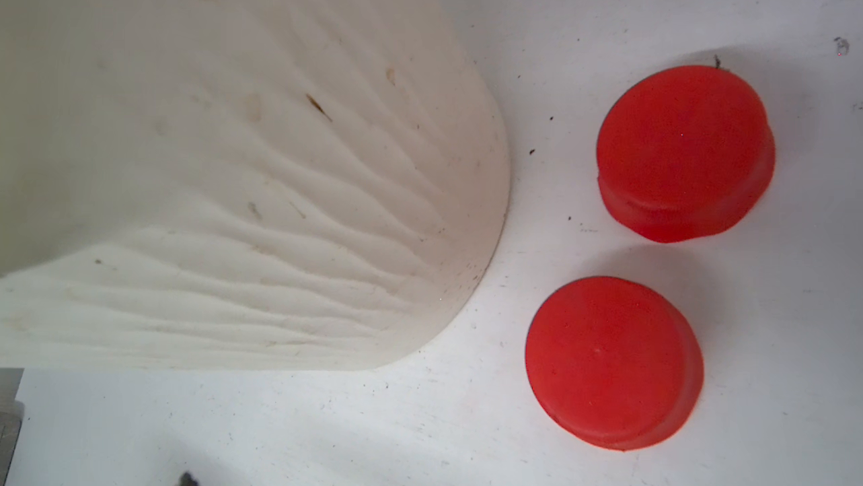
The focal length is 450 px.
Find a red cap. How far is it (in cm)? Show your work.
Pixel: (613, 351)
Opposite edges: (574, 434), (653, 291)
Apparent size = √((653 - 574)² + (434 - 291)²) = 163 px
True size ≈ 6.4 cm
Distance from the camera = focal length · true size / apparent size = 450 · 6.4 / 163 = 17.7 cm
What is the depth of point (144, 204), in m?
0.11
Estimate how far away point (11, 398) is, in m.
0.63
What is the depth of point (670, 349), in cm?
17.5
